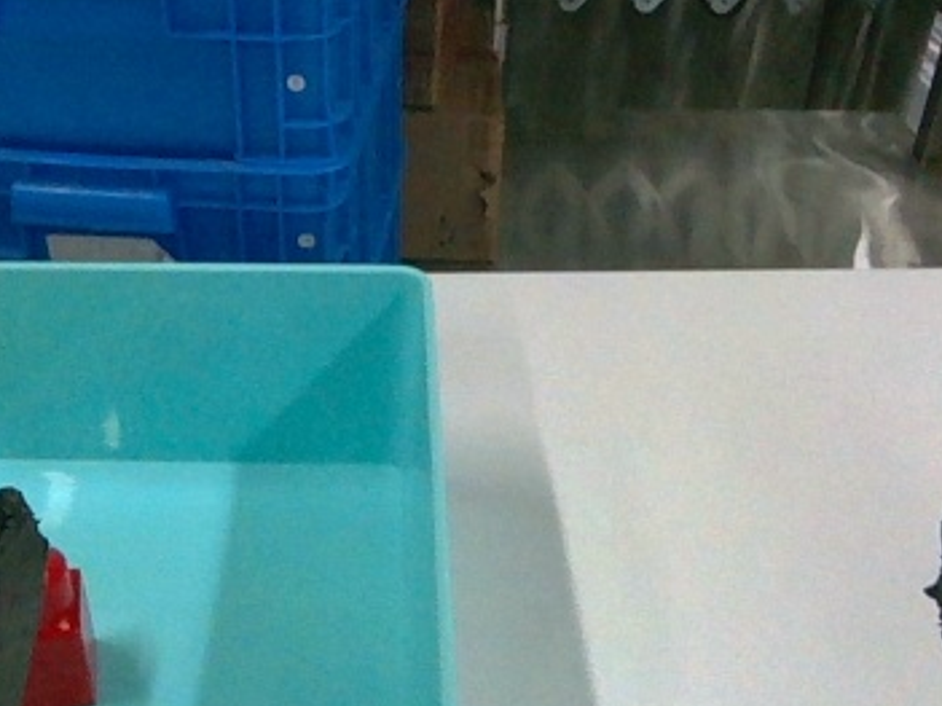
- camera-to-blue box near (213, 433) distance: 47 cm
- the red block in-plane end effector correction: 12 cm to the left; 22 cm down
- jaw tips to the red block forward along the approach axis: 16 cm
